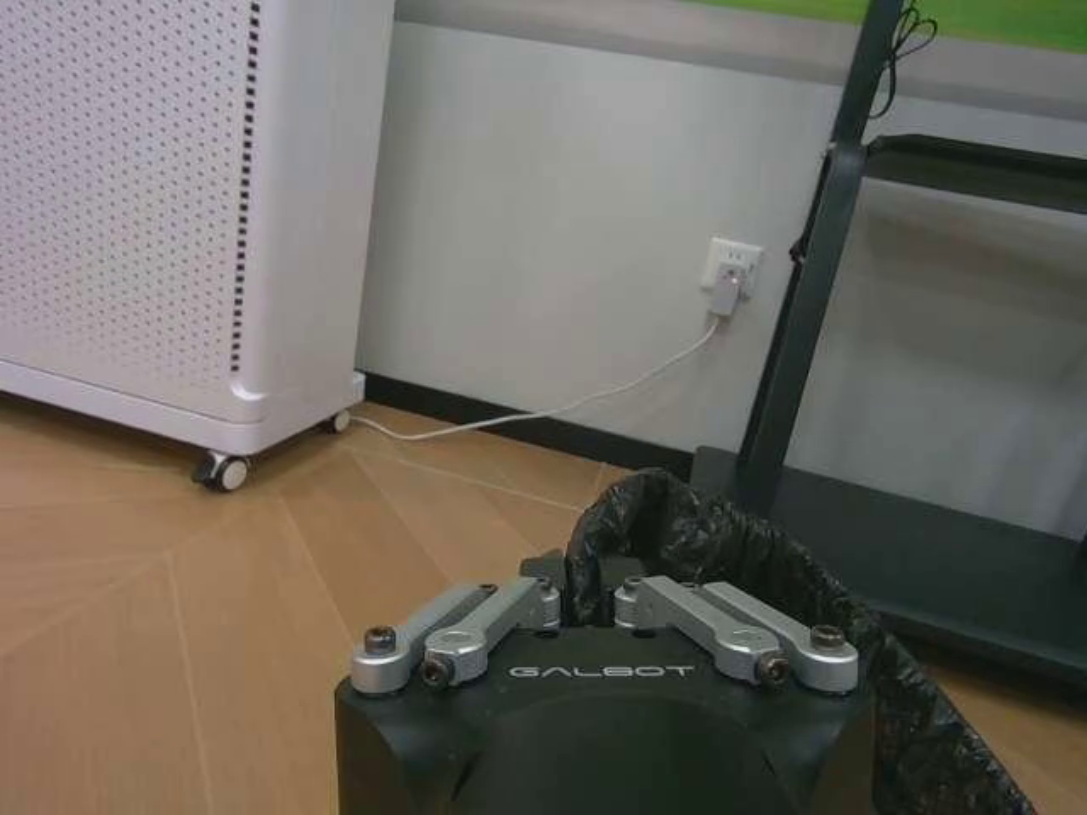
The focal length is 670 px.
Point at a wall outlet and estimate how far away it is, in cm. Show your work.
Position in the image: (734, 258)
Endpoints: (706, 262), (754, 273)
Size in the image = √((754 - 706)² + (273 - 262)²) = 49 px
True size ≈ 8.0 cm
Distance = focal length × true size / size in the image = 670 × 8.0 / 49 = 109.4 cm
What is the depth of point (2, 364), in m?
0.906
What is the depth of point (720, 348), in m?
1.159
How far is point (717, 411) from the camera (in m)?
1.188
